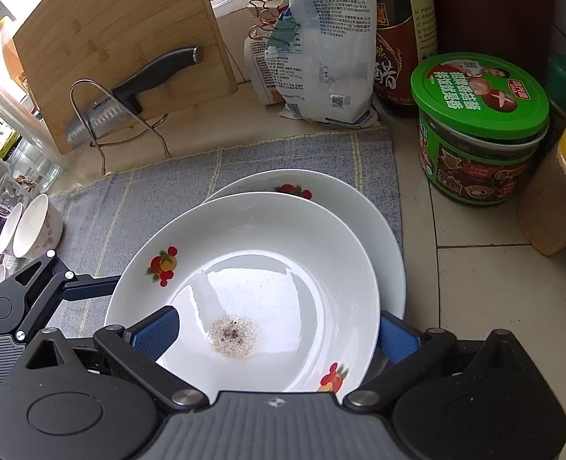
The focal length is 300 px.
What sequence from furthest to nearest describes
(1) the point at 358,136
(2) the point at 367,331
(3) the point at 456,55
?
(1) the point at 358,136 → (3) the point at 456,55 → (2) the point at 367,331

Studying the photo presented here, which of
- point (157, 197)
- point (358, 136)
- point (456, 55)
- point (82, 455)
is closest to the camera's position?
point (82, 455)

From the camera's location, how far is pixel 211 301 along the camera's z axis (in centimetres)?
17.5

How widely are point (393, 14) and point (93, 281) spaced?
0.288 metres

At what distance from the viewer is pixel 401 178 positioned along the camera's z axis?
229 millimetres

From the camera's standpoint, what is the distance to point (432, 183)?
217mm

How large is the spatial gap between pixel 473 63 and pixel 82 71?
16.87 inches

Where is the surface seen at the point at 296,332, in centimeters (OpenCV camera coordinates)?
(0.7, 5.4, 15.1)

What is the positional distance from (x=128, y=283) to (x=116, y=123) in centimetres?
26.0

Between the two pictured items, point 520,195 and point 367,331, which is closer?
point 367,331

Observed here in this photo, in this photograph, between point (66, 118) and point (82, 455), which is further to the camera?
point (66, 118)

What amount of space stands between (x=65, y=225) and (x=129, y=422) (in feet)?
1.527

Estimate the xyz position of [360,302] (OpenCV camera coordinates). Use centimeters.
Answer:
(3.4, 3.1, 12.5)

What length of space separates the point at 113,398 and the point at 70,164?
62.6 cm

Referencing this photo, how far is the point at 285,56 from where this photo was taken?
24.0cm

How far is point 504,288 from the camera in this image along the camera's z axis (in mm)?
161

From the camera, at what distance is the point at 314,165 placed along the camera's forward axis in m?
0.262

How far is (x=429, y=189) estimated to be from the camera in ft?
0.707

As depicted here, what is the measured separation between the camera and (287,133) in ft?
0.978

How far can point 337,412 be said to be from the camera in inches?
2.03

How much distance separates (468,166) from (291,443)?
0.185m

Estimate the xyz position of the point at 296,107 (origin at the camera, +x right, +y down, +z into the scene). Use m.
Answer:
(0.013, -0.122, 0.281)

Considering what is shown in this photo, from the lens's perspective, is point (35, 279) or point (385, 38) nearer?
point (35, 279)
